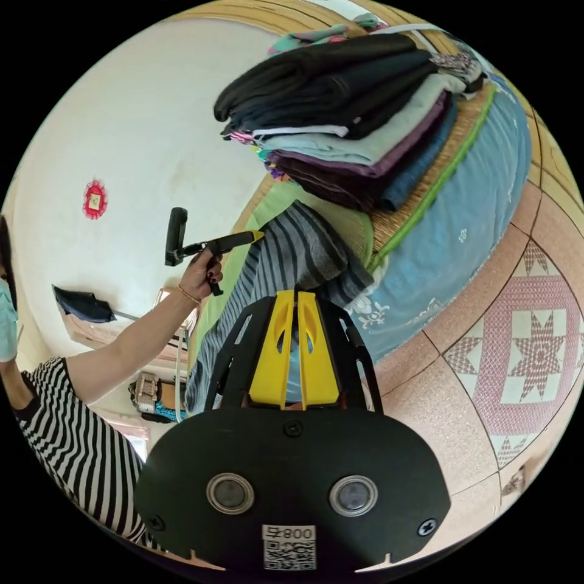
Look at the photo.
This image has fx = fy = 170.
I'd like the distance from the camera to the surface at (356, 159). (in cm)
18.4 centimeters.
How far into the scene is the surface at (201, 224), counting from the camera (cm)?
103.8 centimeters.
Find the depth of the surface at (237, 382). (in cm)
6.3 centimeters.
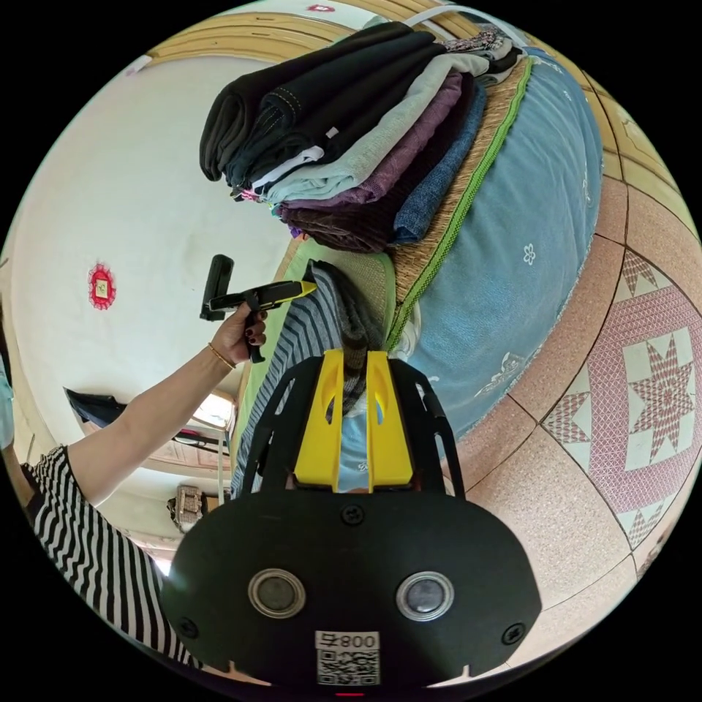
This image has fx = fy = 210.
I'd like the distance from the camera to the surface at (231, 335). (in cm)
29.4 centimeters.
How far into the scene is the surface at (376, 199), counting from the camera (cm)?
17.4 centimeters.
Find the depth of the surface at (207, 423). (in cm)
132.7 centimeters.
